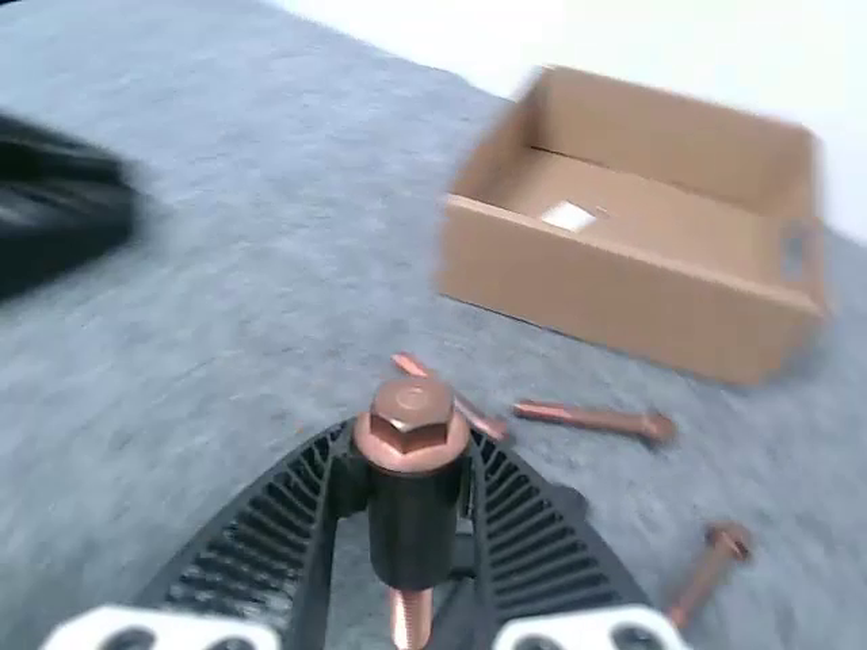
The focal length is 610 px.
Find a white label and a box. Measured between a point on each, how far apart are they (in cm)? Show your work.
White label: at (561, 210), depth ≈ 40.1 cm
Box: at (642, 222), depth ≈ 40.1 cm
Offset in the image plane ≈ 5.3 cm
Depth offset = 40.1 - 40.1 = 0.0 cm
Straight-line distance = √(offset in the image plane² + depth offset²) = √(5.3² + 0.0²) = 5.3 cm
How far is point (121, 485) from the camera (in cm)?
26.0
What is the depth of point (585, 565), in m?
0.089
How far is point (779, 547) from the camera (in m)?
0.266
